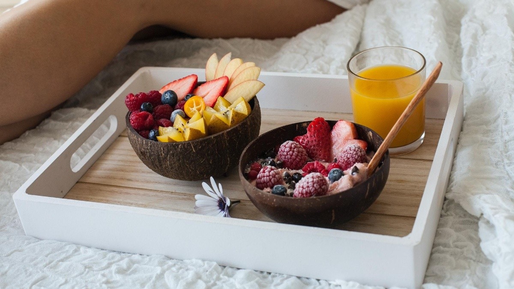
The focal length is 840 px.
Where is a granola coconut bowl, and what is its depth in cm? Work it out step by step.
Location: (319, 204)
Endpoints: (240, 178), (381, 190)
Span in the image = sqrt((381 - 240)^2 + (190 - 178)^2) = 142 px
Actual span ≈ 12.3 cm
Depth = focal length * actual span / span in the image = 840 * 12.3 / 142 = 72.8 cm
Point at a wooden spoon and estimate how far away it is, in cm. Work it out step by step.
Location: (403, 119)
Endpoints: (367, 174), (441, 63)
Span in the image = sqrt((441 - 367)^2 + (174 - 63)^2) = 133 px
Actual span ≈ 12.1 cm
Depth = focal length * actual span / span in the image = 840 * 12.1 / 133 = 76.4 cm
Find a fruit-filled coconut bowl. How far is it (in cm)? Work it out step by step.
Location: (305, 201)
Endpoints: (240, 177), (388, 172)
Span in the image = sqrt((388 - 240)^2 + (177 - 172)^2) = 148 px
Actual span ≈ 13.0 cm
Depth = focal length * actual span / span in the image = 840 * 13.0 / 148 = 73.8 cm
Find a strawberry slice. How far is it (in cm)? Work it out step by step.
Location: (316, 140)
Endpoints: (315, 118), (318, 160)
Span in the image = sqrt((318 - 315)^2 + (160 - 118)^2) = 42 px
Actual span ≈ 4.0 cm
Depth = focal length * actual span / span in the image = 840 * 4.0 / 42 = 80.0 cm
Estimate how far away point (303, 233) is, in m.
0.72
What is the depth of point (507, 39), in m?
1.01
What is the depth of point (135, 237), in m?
0.79
